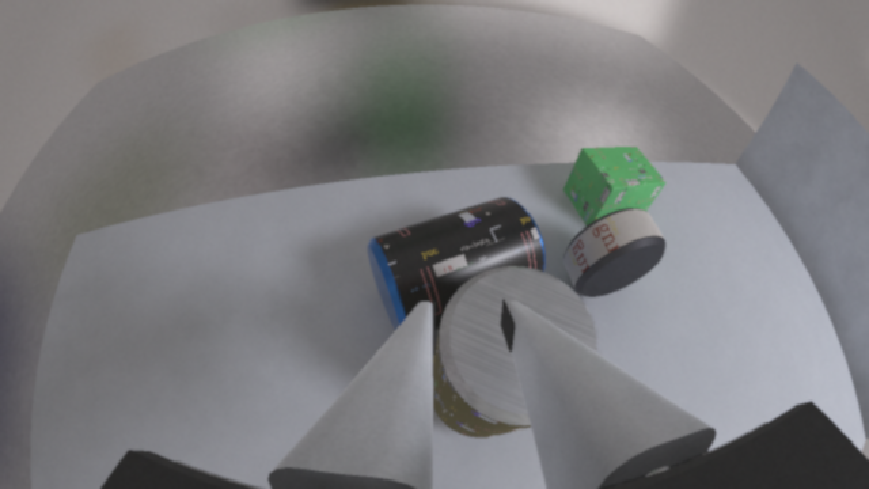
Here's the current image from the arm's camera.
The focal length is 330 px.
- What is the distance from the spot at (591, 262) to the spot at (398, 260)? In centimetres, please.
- Roughly 14 cm.
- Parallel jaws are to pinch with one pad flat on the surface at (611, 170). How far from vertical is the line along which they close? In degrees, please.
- Roughly 0 deg.
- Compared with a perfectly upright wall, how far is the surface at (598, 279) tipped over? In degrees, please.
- Roughly 0 deg.
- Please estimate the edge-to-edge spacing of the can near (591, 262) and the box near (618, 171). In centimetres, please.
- Roughly 4 cm.
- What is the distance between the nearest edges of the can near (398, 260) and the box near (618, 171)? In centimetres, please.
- Roughly 10 cm.
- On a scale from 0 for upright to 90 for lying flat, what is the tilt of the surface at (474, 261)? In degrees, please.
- Roughly 60 deg.
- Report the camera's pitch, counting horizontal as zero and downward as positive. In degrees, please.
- Roughly 54 deg.
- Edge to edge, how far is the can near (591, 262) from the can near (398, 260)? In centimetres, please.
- Roughly 3 cm.
